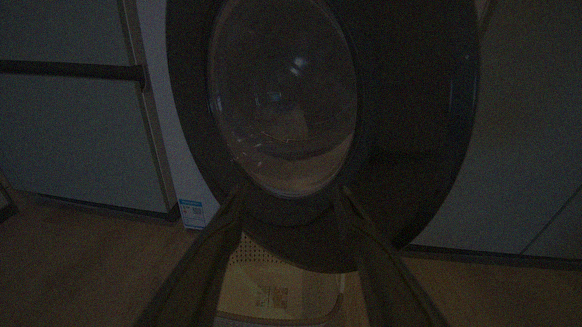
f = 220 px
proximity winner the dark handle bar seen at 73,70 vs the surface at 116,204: The dark handle bar seen at 73,70
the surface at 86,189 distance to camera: 65.6 centimetres
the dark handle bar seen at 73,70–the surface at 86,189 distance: 37.4 centimetres
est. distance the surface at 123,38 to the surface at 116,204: 49.9 centimetres
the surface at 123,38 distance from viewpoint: 41.5 centimetres
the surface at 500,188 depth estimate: 51.0 centimetres
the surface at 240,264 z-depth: 61.2 centimetres
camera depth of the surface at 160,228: 72.7 centimetres
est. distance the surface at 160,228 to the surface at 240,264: 32.0 centimetres
